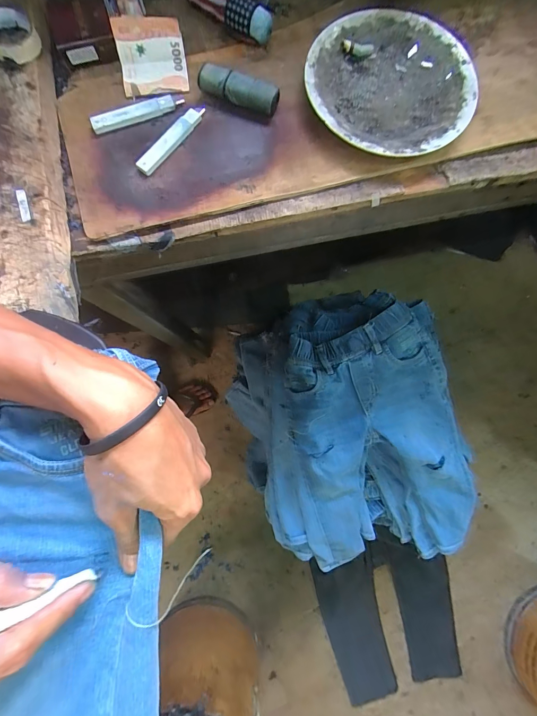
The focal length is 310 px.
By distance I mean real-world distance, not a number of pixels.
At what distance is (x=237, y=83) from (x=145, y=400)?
32.2 cm

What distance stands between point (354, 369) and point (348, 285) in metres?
0.676

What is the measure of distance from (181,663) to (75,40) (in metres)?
1.170

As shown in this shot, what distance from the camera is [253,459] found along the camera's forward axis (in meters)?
1.021

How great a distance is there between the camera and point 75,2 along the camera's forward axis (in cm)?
30.8

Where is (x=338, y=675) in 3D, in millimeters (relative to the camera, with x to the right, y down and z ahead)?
(211, 959, 976)

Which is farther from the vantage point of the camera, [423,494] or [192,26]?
[423,494]

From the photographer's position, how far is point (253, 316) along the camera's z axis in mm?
1137

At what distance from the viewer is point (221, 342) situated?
1101 mm

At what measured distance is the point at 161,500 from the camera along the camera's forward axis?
0.214m

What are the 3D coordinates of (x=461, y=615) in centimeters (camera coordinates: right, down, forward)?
(61.0, 81.0, 101.2)

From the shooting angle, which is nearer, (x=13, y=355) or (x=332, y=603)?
(x=13, y=355)

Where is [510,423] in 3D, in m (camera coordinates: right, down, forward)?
(0.838, 0.227, 1.094)

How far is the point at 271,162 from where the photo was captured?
1.040 ft

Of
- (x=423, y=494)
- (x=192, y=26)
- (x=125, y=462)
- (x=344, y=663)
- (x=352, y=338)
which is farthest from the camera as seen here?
(x=344, y=663)

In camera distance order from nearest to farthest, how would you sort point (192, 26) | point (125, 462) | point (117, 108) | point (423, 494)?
point (125, 462)
point (117, 108)
point (192, 26)
point (423, 494)

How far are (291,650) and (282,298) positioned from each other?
112.5 cm

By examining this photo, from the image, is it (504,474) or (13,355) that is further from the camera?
(504,474)

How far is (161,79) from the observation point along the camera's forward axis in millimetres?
317

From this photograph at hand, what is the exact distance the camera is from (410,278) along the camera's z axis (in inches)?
47.01

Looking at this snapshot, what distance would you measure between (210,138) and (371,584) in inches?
48.78

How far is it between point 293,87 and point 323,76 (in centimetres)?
3.4

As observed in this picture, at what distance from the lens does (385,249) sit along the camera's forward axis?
106.3 cm
